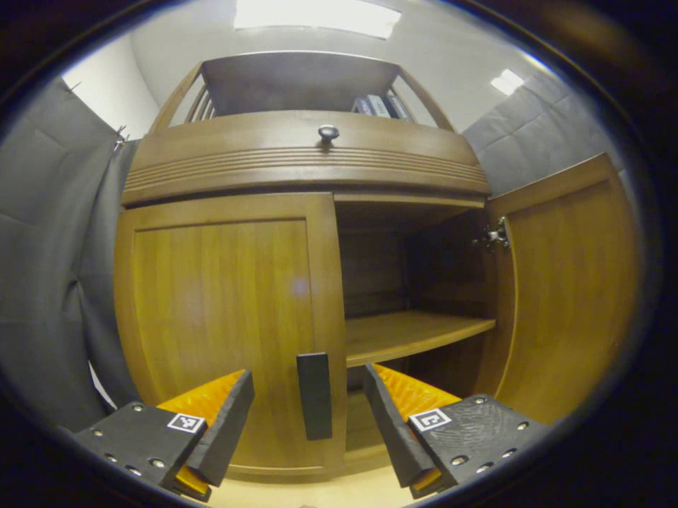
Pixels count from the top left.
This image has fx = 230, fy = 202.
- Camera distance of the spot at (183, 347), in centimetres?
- It's 11.0 centimeters away.
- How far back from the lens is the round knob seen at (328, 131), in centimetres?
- About 13.1 centimeters from the camera.
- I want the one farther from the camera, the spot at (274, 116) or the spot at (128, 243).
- The spot at (274, 116), I'd say.
